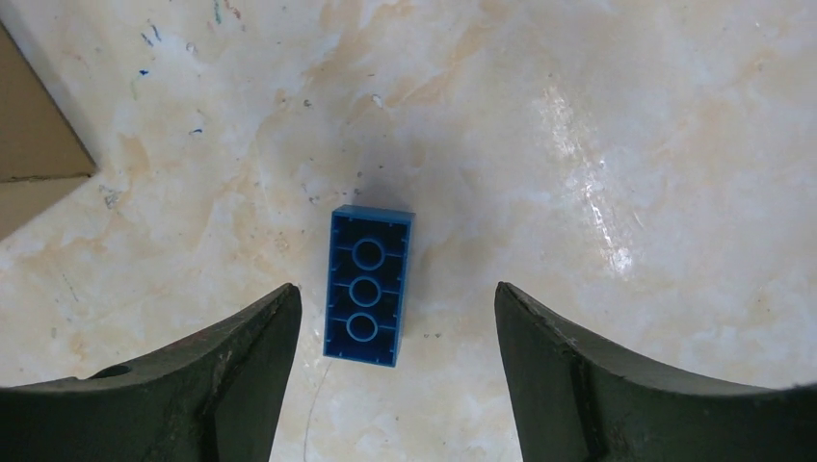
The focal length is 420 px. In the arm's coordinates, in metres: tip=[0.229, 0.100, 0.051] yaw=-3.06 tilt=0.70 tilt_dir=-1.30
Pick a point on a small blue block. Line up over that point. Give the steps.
Small blue block: at (370, 230)
Going straight down, the gripper lands at: (406, 276)
Gap right in the image ≈ -0.015 m
Gap up in the image ≈ 0.018 m
Image right, in the arm's axes = (cos(yaw), sin(yaw)) = (cos(-3.06), sin(-3.06)) = (-0.997, -0.082)
Image up, in the arm's axes = (-sin(yaw), cos(yaw)) = (0.082, -0.997)
Move = gap right · image right + gap up · image up = -0.015 · (-0.997, -0.082) + 0.018 · (0.082, -0.997) = (0.016, -0.017) m
New position = tip + move = (0.229, 0.100) + (0.016, -0.017) = (0.245, 0.083) m
Length of the move = √(0.016² + (-0.017)²) = 0.023 m
Lined up before moving (within 0.02 m)? 0.023 ≥ 0.02, so no
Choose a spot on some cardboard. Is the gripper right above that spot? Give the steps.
Cardboard: at (46, 164)
Going straight down, the gripper lands at: (406, 276)
Gap right in the image ≈ -0.152 m
Gap up in the image ≈ 0.044 m
Image right, in the arm's axes = (cos(yaw), sin(yaw)) = (cos(-3.06), sin(-3.06)) = (-0.997, -0.082)
Image up, in the arm's axes = (-sin(yaw), cos(yaw)) = (0.082, -0.997)
Move = gap right · image right + gap up · image up = -0.152 · (-0.997, -0.082) + 0.044 · (0.082, -0.997) = (0.155, -0.031) m
New position = tip + move = (0.229, 0.100) + (0.155, -0.031) = (0.384, 0.069) m
Length of the move = √(0.155² + (-0.031)²) = 0.158 m
Lined up (within 0.02 m)? 0.158 ≥ 0.02, so no
